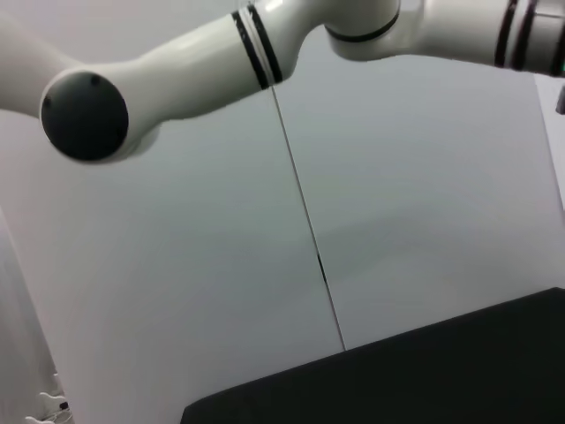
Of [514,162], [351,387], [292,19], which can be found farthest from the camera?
[514,162]

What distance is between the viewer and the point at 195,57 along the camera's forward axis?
0.367 m

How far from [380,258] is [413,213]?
0.088 metres

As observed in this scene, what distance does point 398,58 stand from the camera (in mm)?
801

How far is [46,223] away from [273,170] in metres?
0.332

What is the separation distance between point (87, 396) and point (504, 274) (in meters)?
0.675

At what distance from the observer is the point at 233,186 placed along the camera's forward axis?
79.1 cm

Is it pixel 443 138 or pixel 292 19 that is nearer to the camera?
pixel 292 19

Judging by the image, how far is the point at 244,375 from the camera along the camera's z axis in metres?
0.829

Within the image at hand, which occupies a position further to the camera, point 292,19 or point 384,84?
point 384,84

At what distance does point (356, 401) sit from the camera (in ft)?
2.236

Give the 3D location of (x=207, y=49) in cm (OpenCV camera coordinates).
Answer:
(-5.6, -11.2, 36.7)

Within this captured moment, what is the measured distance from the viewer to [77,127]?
0.357m

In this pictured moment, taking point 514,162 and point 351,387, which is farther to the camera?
point 514,162

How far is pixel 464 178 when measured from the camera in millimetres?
843

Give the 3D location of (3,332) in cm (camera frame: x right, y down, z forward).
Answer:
(-175.0, 73.1, 331.1)

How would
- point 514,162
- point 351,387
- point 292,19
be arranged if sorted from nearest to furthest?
point 292,19 → point 351,387 → point 514,162

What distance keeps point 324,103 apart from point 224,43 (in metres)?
0.438

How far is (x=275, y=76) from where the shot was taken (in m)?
0.382

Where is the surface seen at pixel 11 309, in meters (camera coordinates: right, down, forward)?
(-1.762, 0.613, 3.441)

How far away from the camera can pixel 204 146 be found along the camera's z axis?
778mm

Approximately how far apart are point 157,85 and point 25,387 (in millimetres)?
3635

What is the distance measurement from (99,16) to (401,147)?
18.46 inches
